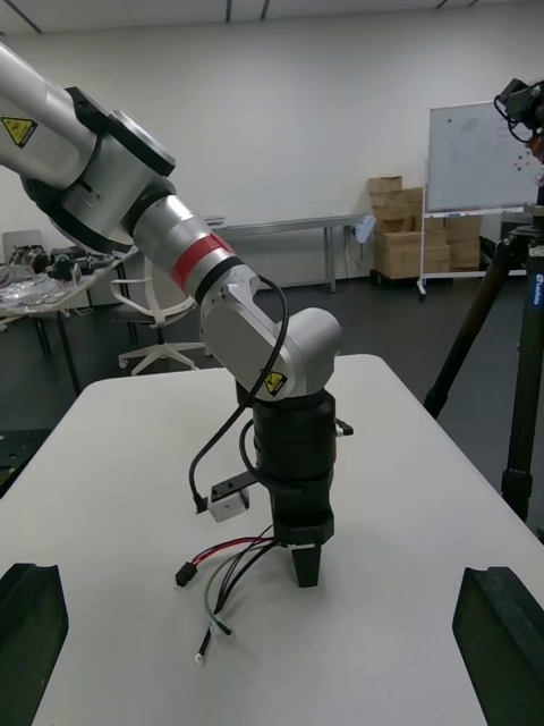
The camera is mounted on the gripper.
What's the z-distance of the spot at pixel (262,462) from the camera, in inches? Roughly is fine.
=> 18 in
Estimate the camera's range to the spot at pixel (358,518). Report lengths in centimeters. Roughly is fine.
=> 58 cm
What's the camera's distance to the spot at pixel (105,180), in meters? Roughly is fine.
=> 0.45 m
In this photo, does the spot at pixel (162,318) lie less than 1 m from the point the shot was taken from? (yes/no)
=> no
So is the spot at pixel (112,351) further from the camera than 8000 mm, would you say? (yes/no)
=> no
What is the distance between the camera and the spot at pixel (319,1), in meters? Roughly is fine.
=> 4.24 m
